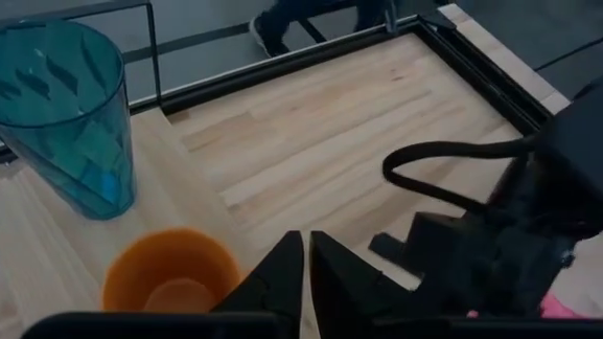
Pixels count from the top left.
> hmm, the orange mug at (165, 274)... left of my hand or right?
left
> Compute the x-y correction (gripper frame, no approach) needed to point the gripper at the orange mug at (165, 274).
left by 10.5 centimeters and down by 11.2 centimeters
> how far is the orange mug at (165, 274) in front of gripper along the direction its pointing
approximately 15.4 centimeters
